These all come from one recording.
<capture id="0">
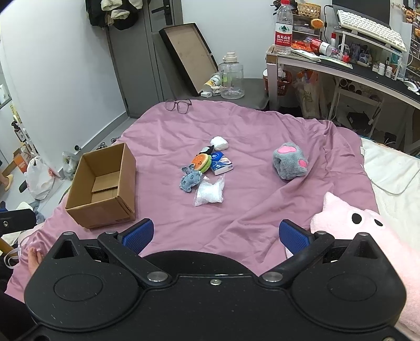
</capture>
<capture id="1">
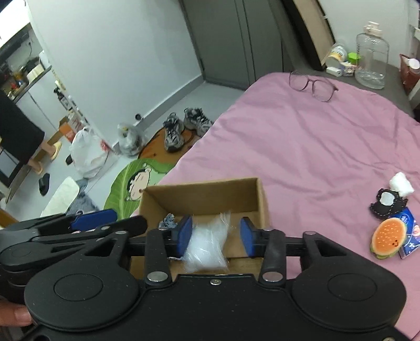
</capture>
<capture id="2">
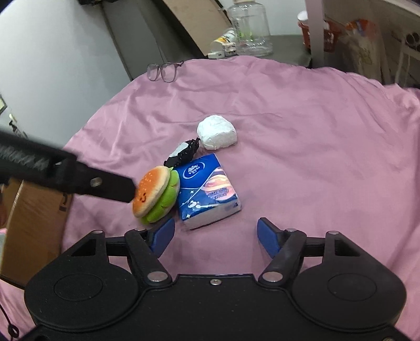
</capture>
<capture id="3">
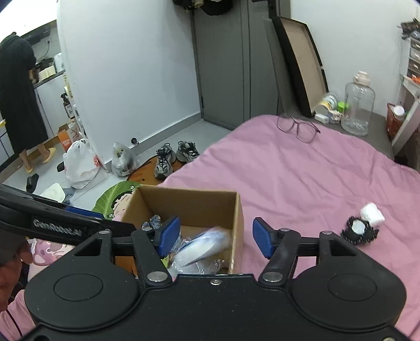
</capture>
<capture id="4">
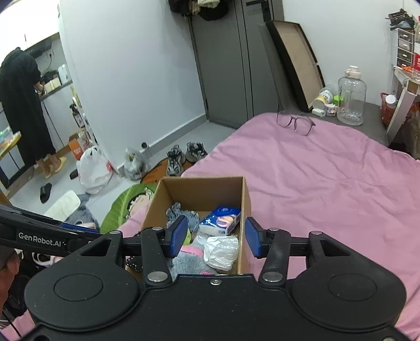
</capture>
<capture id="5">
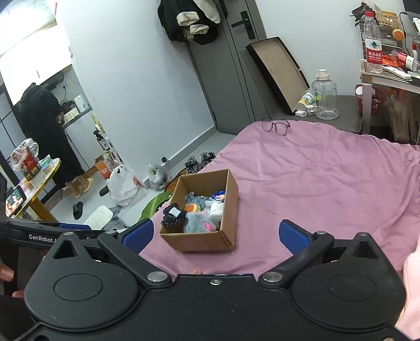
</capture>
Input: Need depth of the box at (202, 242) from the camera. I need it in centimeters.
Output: 42.0
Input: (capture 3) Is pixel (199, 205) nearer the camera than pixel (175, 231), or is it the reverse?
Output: pixel (175, 231)
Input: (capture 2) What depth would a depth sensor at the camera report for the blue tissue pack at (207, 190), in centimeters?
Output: 17.5
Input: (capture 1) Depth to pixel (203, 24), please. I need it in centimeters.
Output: 106.9
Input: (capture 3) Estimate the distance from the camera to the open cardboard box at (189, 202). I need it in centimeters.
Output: 28.3
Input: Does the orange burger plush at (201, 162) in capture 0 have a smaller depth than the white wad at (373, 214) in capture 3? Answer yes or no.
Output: no
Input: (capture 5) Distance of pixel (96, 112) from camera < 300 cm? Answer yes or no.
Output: yes
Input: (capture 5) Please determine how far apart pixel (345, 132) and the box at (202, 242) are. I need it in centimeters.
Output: 60.5
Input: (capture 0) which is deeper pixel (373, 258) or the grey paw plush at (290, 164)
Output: grey paw plush at (290, 164)
